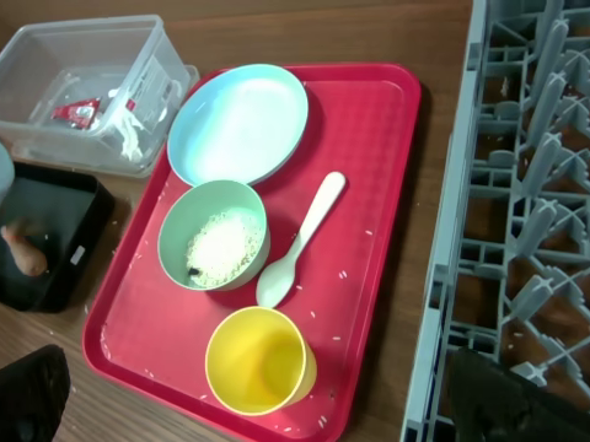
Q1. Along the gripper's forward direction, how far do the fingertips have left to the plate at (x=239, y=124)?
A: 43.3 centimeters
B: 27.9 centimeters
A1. A

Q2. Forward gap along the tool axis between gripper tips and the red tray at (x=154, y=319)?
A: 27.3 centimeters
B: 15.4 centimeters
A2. A

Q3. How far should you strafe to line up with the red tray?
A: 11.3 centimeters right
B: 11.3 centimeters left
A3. B

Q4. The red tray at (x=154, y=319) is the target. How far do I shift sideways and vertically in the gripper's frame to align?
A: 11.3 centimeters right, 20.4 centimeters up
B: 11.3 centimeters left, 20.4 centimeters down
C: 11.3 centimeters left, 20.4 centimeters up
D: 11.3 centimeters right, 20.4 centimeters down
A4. B

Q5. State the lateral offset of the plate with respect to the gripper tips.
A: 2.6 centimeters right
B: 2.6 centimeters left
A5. B

